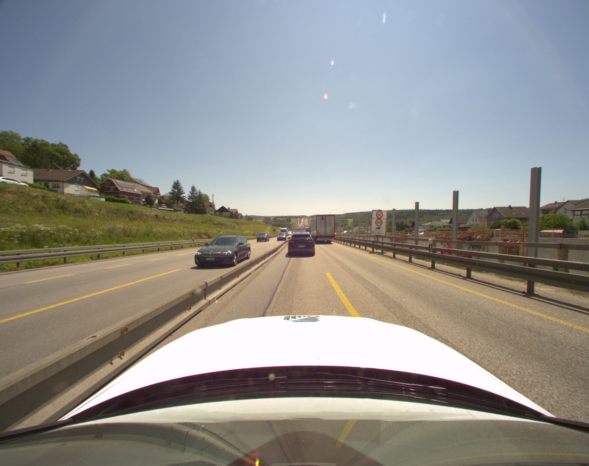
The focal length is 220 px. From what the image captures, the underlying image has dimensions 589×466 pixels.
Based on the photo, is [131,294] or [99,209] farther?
[99,209]

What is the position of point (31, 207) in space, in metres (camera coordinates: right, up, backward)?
(-35.99, 3.23, -29.63)

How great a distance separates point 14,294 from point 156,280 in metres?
3.23

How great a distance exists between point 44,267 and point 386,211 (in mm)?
20225

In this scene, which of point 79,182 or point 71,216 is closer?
point 71,216

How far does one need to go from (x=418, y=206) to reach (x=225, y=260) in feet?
56.3

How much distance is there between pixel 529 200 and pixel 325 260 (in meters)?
9.54

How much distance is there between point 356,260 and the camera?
12010mm

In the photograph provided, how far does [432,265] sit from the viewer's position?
9.50 metres

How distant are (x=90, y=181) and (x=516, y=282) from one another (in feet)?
304

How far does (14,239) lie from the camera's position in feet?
44.2

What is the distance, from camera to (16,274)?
935cm

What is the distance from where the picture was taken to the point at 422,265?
32.6 feet

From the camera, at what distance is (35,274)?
907 cm

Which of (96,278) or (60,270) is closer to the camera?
(96,278)

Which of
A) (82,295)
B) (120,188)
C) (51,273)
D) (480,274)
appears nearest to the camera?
(82,295)

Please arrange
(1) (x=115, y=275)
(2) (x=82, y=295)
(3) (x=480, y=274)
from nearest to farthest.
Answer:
(2) (x=82, y=295), (3) (x=480, y=274), (1) (x=115, y=275)

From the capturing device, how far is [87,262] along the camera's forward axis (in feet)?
42.1

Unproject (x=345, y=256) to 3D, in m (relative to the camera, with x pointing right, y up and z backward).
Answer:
(2.95, -1.55, -13.85)

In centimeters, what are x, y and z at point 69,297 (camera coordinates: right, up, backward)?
(-571, -162, -550)

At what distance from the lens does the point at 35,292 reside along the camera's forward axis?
6.13 metres

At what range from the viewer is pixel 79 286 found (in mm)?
6970

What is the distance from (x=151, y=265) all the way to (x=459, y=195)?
742 inches
